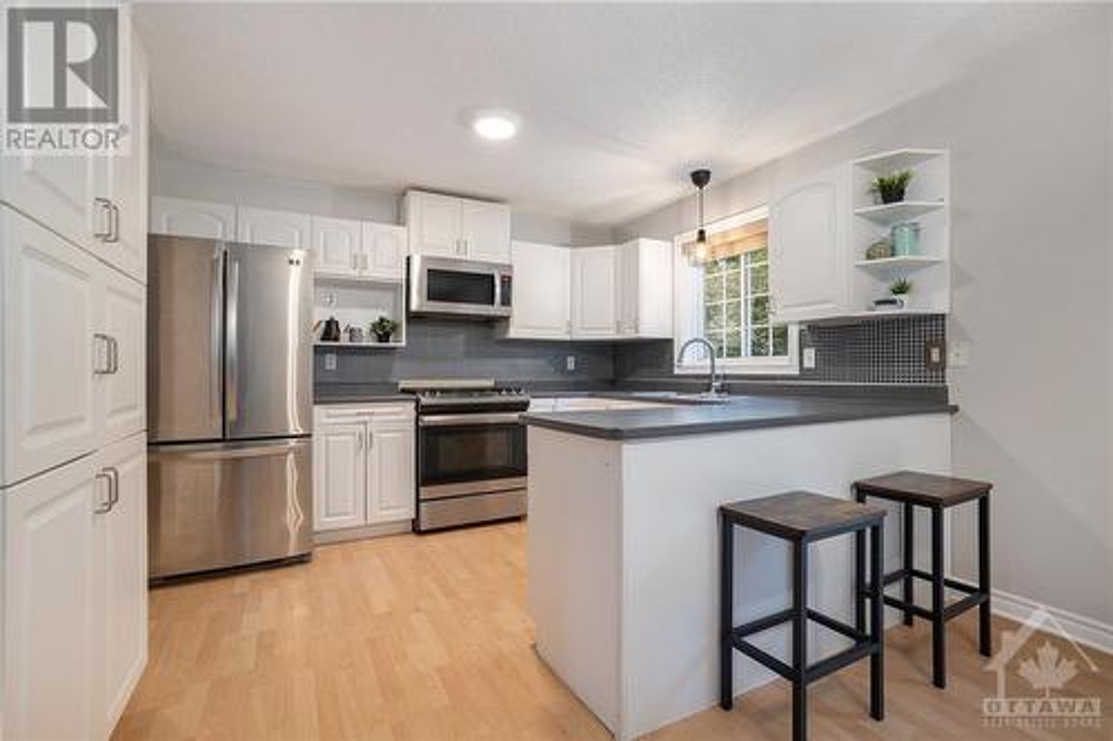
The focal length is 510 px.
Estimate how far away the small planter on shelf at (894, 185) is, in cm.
239.8
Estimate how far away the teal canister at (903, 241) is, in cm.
238.3
